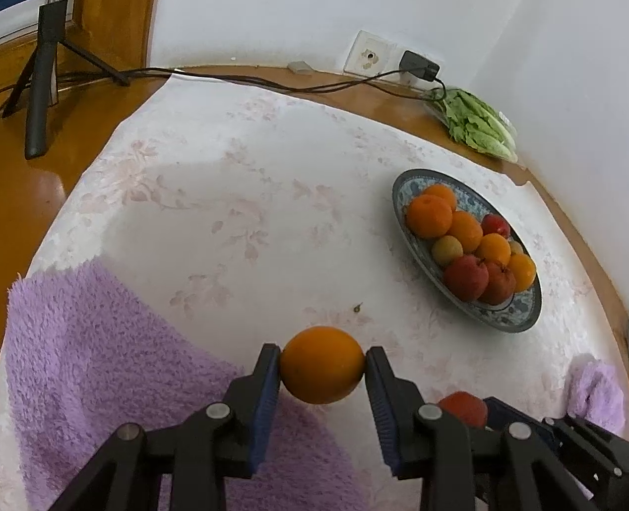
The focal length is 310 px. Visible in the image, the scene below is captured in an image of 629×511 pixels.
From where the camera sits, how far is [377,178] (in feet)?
0.886

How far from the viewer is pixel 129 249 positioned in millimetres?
148

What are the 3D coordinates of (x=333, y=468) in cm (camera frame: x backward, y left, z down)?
(-10.2, -0.7, 8.6)

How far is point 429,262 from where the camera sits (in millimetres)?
214

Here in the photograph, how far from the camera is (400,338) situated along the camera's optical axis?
0.172 metres

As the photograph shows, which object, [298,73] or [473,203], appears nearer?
[473,203]

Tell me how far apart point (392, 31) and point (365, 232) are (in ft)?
1.529

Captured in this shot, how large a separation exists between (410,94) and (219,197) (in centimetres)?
52.4

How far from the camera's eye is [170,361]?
10.5 cm

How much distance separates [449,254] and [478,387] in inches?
3.82

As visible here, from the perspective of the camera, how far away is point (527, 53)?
1.591 ft

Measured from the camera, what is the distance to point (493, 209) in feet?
0.950

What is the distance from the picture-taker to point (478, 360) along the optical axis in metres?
0.181

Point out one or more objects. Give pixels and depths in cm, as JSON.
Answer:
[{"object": "purple towel", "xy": [133, 382], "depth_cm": 9.4}]

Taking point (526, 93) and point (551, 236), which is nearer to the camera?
point (551, 236)

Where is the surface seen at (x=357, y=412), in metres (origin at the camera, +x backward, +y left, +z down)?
(-0.136, -0.021, 0.078)

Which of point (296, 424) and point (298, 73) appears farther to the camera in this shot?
point (298, 73)

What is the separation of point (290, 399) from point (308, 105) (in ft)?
1.076
